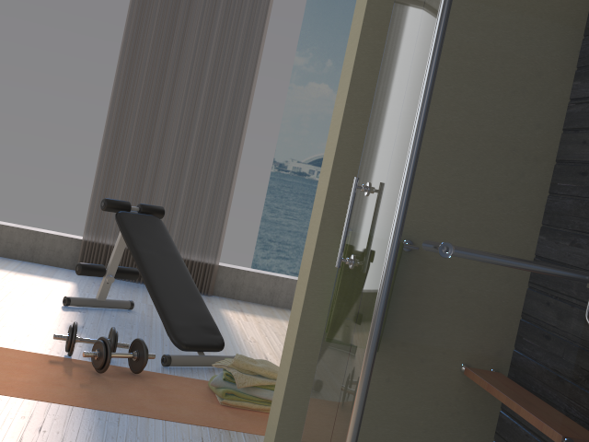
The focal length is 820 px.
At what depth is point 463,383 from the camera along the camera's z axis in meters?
2.35

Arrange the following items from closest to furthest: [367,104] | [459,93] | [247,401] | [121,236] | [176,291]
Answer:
[459,93] < [367,104] < [247,401] < [176,291] < [121,236]

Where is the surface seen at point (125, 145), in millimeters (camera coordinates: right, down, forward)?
(-1362, -605, 6556)

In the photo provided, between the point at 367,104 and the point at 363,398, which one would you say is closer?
the point at 363,398

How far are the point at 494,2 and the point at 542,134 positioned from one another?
40cm

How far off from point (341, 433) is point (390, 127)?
0.93 metres

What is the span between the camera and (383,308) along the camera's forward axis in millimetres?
2292

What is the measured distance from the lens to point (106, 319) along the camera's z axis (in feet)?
16.9

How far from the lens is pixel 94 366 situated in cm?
392

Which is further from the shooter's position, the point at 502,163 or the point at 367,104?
the point at 367,104

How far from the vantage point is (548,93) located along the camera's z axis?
7.60 ft

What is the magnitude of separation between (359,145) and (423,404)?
112 centimetres

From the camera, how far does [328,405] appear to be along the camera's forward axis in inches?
102

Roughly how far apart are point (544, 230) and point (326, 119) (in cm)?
3518

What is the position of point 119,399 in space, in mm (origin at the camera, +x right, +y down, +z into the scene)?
(-775, 787, 3614)

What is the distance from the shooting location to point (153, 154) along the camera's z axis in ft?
21.7

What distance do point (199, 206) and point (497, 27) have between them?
466 centimetres

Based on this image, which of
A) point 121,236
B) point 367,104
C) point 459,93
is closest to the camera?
point 459,93

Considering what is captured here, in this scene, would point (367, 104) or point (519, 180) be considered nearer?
point (519, 180)

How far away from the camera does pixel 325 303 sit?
314 centimetres

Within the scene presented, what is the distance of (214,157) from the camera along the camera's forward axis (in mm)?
6729

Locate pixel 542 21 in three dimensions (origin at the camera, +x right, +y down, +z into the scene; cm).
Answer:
(70, -56, 229)

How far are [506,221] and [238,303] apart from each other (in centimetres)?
459
